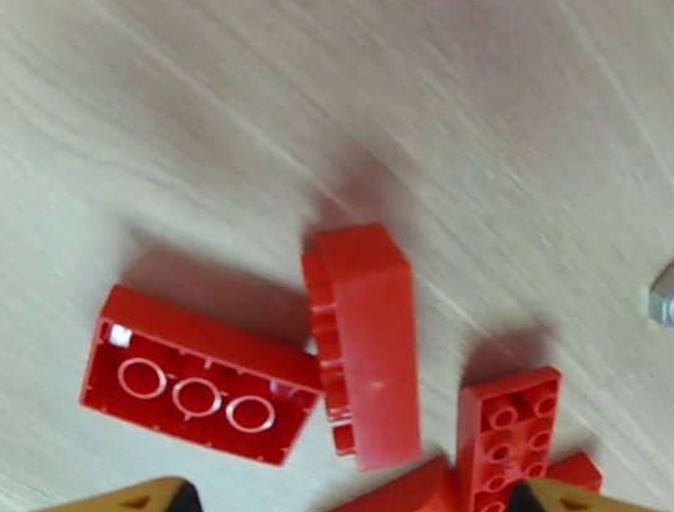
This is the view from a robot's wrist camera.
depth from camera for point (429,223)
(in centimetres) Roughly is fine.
15cm
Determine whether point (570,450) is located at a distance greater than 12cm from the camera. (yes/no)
Yes
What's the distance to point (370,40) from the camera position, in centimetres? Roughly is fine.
13cm
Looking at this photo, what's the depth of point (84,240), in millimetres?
138mm
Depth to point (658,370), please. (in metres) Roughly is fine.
0.20m
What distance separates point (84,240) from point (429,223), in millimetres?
100mm
